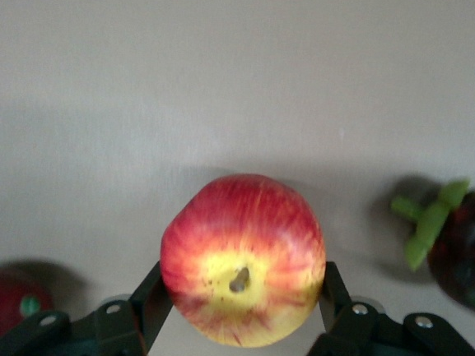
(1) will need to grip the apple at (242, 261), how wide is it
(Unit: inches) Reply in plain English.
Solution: The apple at (242, 261) is roughly 2.7 in across.
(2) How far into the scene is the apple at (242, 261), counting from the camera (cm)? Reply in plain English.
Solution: The depth of the apple at (242, 261) is 11.7 cm.
